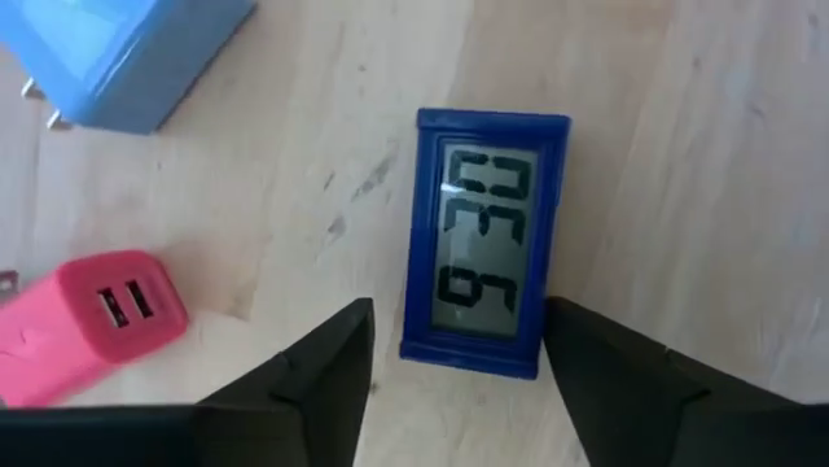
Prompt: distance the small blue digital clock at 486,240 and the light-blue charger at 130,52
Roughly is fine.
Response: 10 cm.

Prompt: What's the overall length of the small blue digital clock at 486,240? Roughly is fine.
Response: 6 cm.

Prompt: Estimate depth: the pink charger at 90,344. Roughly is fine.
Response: 11 cm.

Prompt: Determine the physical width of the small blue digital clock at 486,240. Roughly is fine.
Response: 3 cm.

